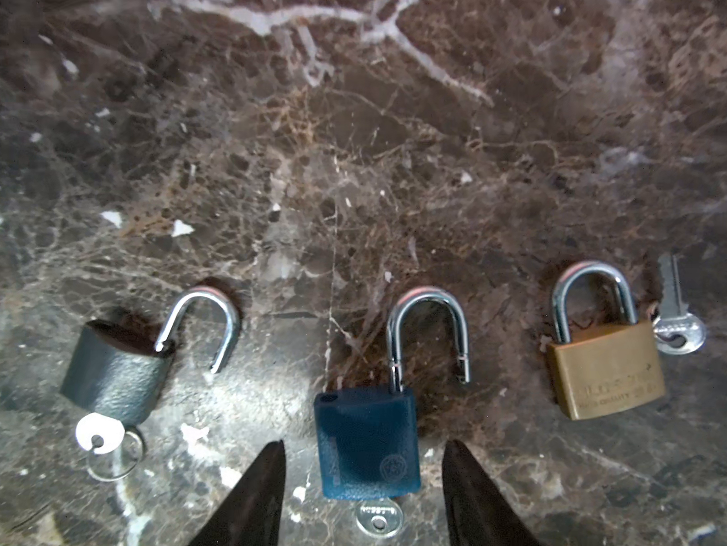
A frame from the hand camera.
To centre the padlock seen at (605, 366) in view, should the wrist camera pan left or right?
right
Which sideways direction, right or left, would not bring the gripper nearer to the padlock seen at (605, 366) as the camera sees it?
left
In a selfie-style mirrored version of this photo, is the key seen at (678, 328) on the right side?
no
